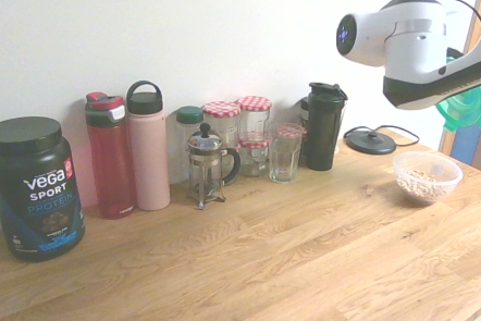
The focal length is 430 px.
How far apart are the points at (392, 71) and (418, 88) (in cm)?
5.5
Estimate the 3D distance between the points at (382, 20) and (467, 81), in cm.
17.9
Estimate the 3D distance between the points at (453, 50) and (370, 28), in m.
0.264
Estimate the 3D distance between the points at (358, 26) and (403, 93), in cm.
13.5
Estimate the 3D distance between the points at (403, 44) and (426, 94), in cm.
8.8
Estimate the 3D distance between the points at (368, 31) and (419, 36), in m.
0.083
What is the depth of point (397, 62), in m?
0.664
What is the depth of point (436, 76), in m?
0.612
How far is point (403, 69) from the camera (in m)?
0.659
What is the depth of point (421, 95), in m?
0.641
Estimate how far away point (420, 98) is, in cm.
64.8
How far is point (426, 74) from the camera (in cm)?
63.7
